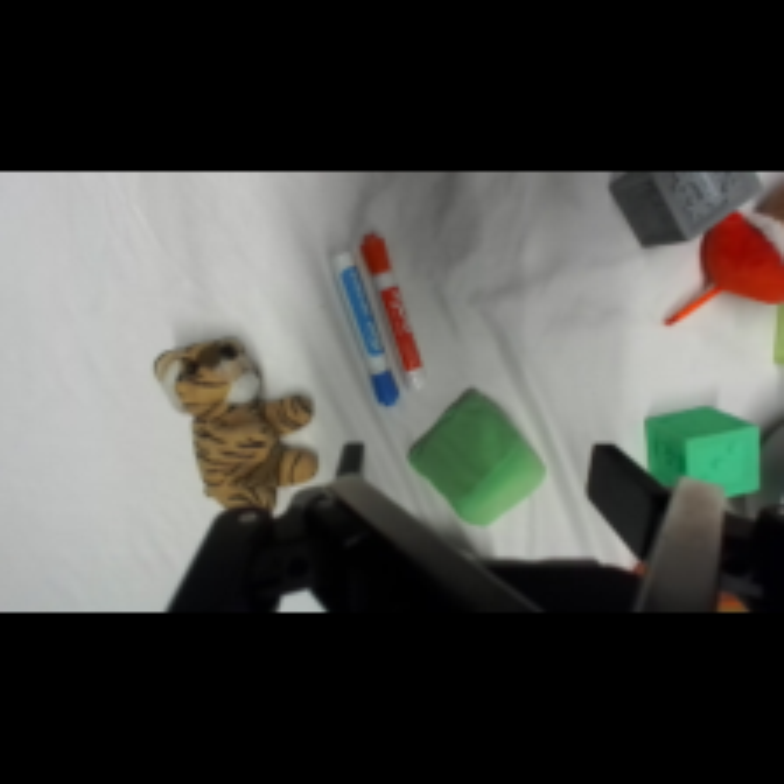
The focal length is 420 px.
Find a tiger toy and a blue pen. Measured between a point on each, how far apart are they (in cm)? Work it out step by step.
Tiger toy: at (243, 460), depth ≈ 29.5 cm
Blue pen: at (348, 281), depth ≈ 32.1 cm
Offset in the image plane ≈ 14.9 cm
Depth offset = 32.1 - 29.5 = 2.6 cm
Distance = √(offset in the image plane² + depth offset²) = √(14.9² + 2.6²) = 15.1 cm
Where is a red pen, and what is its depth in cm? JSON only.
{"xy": [372, 250], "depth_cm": 31.4}
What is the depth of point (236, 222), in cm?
31.6
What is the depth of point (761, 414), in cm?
36.2
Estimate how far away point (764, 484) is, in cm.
35.1
